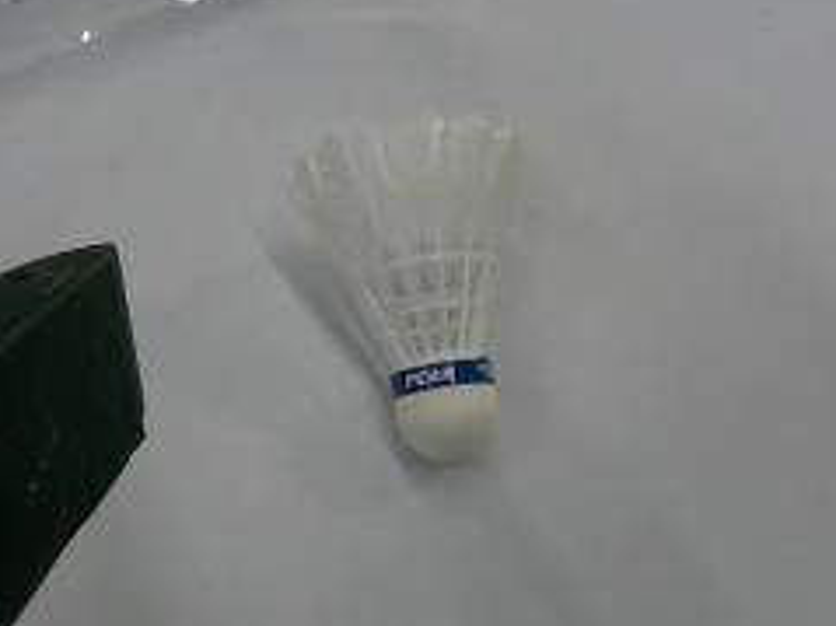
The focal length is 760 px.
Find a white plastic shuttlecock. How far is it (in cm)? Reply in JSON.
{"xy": [404, 187], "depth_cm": 18.2}
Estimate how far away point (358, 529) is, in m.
0.185
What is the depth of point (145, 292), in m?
0.217
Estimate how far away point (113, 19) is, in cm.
27.4
